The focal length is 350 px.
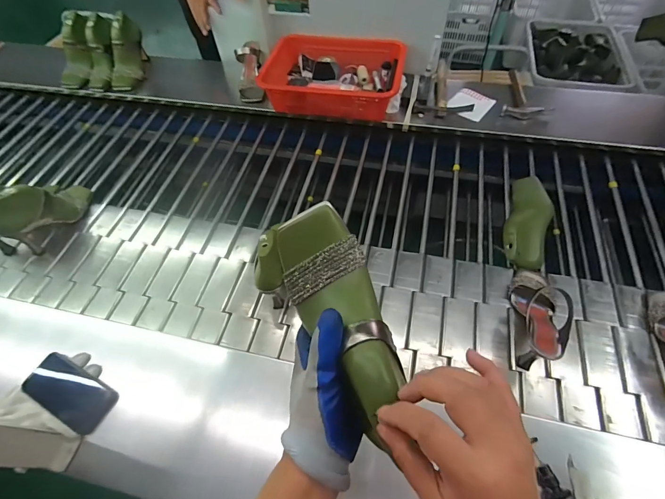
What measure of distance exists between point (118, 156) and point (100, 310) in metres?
0.564

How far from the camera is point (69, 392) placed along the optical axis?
615mm

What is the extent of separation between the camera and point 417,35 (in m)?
1.164

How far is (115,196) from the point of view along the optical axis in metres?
0.977

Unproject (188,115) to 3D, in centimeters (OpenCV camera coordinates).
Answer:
(-48.8, -45.4, 118.0)

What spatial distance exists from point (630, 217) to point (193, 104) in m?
1.354

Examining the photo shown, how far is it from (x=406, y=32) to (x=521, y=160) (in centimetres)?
58.1

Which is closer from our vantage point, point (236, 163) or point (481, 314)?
point (481, 314)

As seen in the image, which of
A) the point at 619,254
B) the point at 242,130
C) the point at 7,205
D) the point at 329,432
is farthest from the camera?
the point at 242,130

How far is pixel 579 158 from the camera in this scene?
0.979 m

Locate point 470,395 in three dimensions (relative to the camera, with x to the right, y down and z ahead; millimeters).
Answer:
(90, 95, 226)

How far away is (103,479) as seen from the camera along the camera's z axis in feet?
1.924

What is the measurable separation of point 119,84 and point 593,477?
5.218ft

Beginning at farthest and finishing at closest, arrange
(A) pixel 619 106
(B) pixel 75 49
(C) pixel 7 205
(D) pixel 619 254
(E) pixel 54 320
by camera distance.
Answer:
(A) pixel 619 106, (B) pixel 75 49, (D) pixel 619 254, (C) pixel 7 205, (E) pixel 54 320

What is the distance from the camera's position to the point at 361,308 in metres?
0.318

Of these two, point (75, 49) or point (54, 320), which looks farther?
point (75, 49)

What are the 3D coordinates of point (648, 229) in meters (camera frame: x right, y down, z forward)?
(0.812, -0.050, 0.897)

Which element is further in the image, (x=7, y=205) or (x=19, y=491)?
(x=19, y=491)

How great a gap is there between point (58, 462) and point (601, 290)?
105.6 cm

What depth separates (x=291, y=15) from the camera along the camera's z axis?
3.701 feet

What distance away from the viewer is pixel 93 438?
0.600 metres

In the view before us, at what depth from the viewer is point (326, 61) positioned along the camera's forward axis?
45.17 inches

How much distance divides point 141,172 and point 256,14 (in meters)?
0.614
